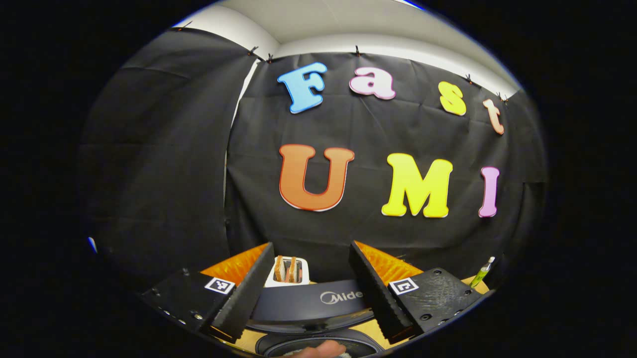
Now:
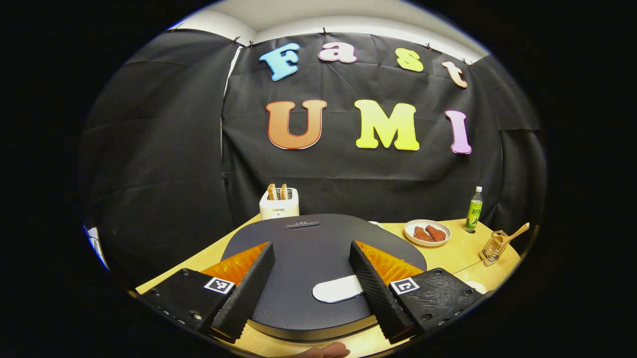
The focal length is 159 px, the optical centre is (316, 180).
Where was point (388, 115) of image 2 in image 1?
[423, 175]
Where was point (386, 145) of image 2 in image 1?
[414, 212]
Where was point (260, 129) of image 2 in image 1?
[270, 178]
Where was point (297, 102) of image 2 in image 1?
[319, 149]
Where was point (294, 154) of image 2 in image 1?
[308, 216]
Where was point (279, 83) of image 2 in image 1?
[299, 117]
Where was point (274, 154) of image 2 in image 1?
[285, 213]
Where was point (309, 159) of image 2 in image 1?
[325, 224]
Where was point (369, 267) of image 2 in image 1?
on the gripper
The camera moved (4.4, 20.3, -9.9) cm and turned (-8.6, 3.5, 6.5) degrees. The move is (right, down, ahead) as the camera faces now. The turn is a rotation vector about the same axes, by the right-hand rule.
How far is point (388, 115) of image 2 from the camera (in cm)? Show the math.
In image 1: (423, 175)
Lens distortion: too large to triangulate
Depth by eye ≈ 64.1 cm
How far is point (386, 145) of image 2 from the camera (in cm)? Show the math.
In image 1: (414, 212)
Lens distortion: too large to triangulate
Depth by eye ≈ 67.0 cm
